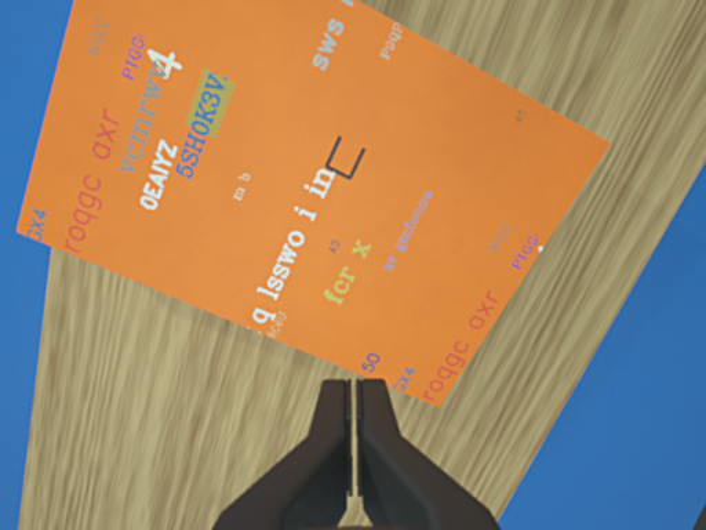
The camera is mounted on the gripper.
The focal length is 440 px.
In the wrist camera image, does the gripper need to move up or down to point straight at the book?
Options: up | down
up
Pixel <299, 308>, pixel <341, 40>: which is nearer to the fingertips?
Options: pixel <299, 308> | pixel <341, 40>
pixel <299, 308>
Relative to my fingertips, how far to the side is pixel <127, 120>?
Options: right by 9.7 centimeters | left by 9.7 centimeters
left by 9.7 centimeters
